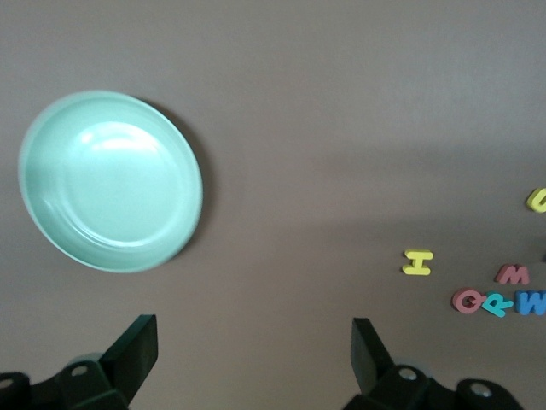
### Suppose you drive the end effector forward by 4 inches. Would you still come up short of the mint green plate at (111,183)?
yep

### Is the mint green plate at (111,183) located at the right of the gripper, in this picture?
nope

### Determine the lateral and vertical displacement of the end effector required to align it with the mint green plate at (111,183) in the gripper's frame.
7.1 inches left / 2.8 inches up

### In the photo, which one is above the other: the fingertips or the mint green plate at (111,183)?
the mint green plate at (111,183)

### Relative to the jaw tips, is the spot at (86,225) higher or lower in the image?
higher

